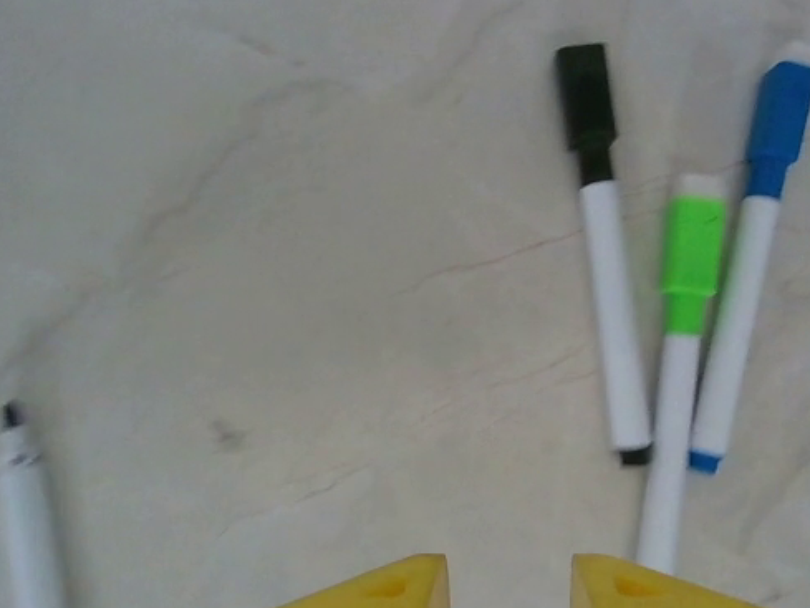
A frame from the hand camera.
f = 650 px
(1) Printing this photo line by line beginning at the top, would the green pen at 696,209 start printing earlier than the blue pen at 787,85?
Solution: no
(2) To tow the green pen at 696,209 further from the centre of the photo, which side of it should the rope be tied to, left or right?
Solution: right
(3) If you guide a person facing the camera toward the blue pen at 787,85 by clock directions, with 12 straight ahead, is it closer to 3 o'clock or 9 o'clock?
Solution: 9 o'clock
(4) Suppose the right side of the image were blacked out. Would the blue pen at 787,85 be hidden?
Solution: yes
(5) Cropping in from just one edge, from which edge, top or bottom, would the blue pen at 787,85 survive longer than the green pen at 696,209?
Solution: bottom
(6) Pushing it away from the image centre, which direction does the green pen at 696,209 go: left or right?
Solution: right
